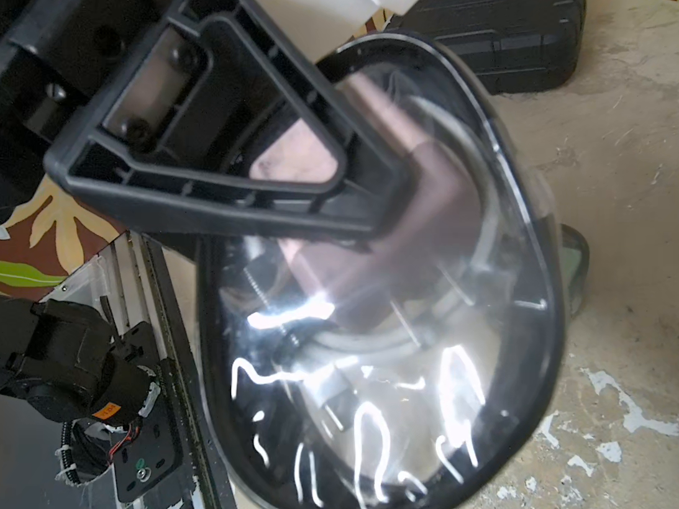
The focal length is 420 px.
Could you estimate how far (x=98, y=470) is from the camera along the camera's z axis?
45.0 cm

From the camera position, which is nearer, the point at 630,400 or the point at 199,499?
the point at 630,400

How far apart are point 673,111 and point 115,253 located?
0.749 m

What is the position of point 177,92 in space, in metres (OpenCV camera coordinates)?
(-0.041, -0.038, 0.111)

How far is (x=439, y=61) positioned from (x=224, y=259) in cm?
6.5

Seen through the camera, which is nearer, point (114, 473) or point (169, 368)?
point (114, 473)

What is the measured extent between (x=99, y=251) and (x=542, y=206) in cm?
74.9

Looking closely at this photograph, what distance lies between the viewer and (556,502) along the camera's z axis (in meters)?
0.283

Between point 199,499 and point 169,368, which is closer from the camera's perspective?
point 199,499

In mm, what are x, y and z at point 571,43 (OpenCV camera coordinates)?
(255, -215, 460)

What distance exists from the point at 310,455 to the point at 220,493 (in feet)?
1.207

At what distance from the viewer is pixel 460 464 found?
0.070 meters

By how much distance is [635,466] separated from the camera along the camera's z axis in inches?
10.87

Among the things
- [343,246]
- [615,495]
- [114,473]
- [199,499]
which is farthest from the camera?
[114,473]

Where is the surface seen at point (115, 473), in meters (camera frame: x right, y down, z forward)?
(-0.233, 0.214, 0.434)

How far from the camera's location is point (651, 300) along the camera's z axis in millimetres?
331

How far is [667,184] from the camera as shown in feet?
1.248

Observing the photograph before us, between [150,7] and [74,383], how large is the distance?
37.1 centimetres

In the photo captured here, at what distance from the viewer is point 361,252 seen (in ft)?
0.275

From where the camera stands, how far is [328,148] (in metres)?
0.088

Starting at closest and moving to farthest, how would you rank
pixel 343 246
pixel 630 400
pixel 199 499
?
1. pixel 343 246
2. pixel 630 400
3. pixel 199 499

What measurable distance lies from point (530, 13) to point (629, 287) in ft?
1.040

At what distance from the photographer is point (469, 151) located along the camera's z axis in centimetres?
8.4
